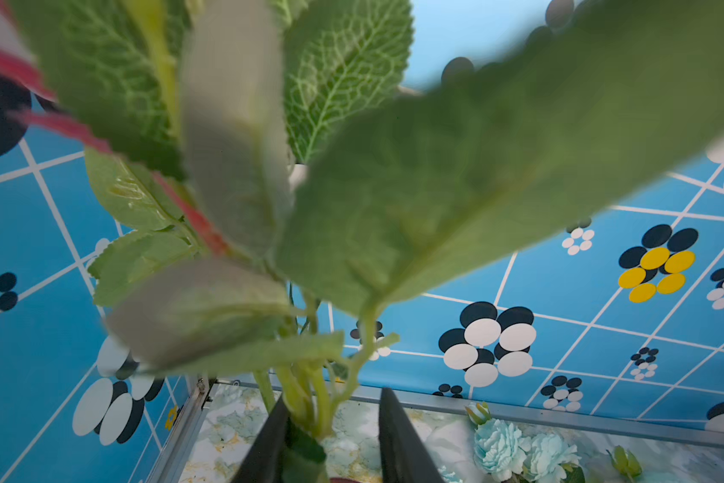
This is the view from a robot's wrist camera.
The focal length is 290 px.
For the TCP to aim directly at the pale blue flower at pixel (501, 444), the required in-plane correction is 22.8 centimetres to the right and 31.5 centimetres down.
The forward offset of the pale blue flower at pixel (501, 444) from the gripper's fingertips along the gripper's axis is 16.6 centimetres.
